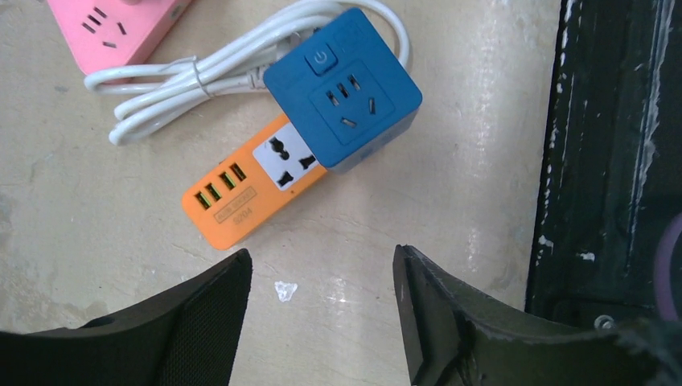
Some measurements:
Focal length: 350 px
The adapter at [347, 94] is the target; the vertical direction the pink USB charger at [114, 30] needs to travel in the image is down.
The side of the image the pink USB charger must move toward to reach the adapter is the right.
